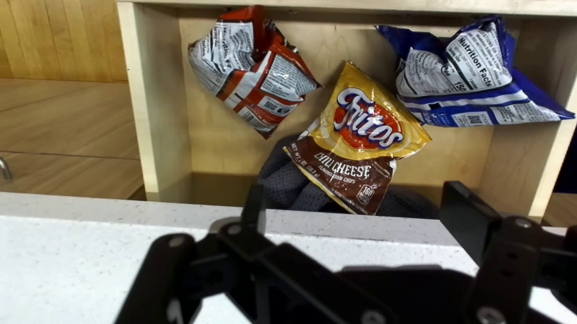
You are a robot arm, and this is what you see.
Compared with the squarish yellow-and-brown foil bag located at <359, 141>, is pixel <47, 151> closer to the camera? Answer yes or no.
no
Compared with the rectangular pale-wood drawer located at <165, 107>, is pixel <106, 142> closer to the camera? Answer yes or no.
no
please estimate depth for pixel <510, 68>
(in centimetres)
25.9 centimetres from the camera.
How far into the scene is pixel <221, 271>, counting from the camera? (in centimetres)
Somewhere near 10.8 centimetres.
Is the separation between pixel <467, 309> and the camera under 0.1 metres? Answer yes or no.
yes
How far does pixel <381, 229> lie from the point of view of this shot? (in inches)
Roughly 10.1 inches from the viewpoint.
